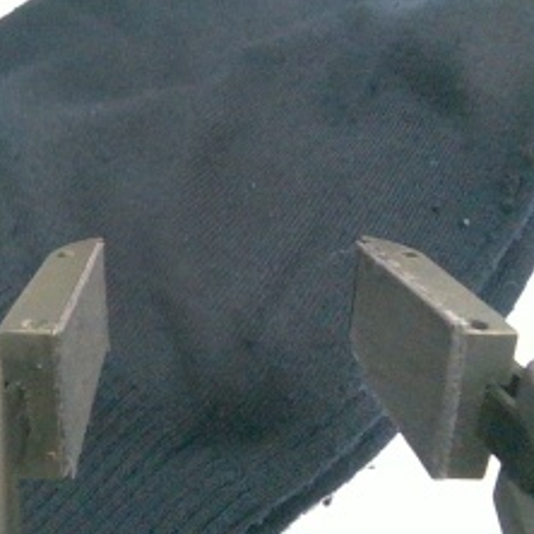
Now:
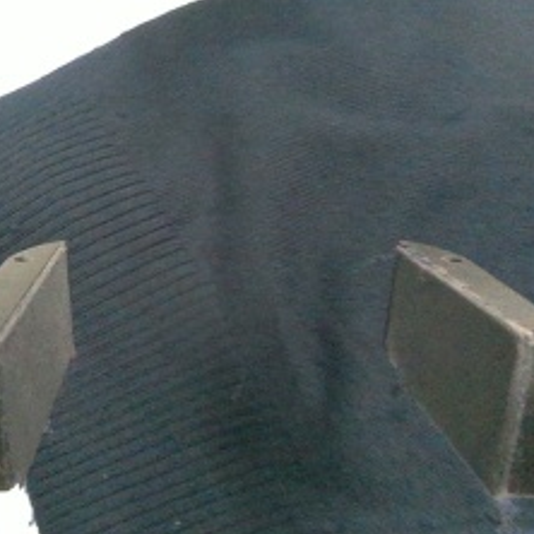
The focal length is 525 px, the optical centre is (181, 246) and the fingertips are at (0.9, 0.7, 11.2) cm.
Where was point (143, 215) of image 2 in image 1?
out of view
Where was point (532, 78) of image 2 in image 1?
[265, 20]
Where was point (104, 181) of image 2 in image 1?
out of view
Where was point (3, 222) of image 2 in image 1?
out of view
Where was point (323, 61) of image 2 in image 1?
[75, 64]
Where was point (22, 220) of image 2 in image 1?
out of view
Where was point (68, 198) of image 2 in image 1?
out of view
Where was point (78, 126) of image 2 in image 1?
out of view
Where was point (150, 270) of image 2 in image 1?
out of view
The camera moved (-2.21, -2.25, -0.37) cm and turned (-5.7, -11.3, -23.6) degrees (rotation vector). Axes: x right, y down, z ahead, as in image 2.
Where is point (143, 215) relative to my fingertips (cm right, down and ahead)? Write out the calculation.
Match in image 1: out of view, so can't triangulate
Depth by eye ≈ 17.1 cm
Right of the camera = (x - centre x) * depth / focal length = (143 - 181) * 17.1 / 525 = -1.2 cm
Down from the camera = (y - centre y) * depth / focal length = (215 - 246) * 17.1 / 525 = -1.0 cm
From the fingertips = (right, down, depth) - fingertips = (-1.2, -1.0, 17.1) - (0.9, 0.7, 11.2) = (-2.1, -1.7, 5.9) cm
Between the fingers? no
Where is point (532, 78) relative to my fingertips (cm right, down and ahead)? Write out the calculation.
Match in image 1: (265, 20)
Lens distortion: small
Corrected for the turn = (265, 20) rotated by (5.7, 11.3, 23.6) degrees = (488, 20)
Parallax in y = 20 - 78 = -58 px
Pixels from centre = 20 - 246 = -226 px
Depth = (focal length * move down - pixels from centre * move ahead) / parallax = (525 * (-2.25) - (-226) * (-0.37)) / (-58) = (-1181.25 - 83.62) / (-58) = -1264.87 / (-58) = 21.8 cm
Right of the camera ≈ 14.8 cm
Down from the camera ≈ -7.1 cm
From the fingertips = (right, down, depth) - fingertips = (14.8, -7.1, 21.8) - (0.9, 0.7, 11.2) = (13.9, -7.8, 10.6) cm
Between the fingers? no
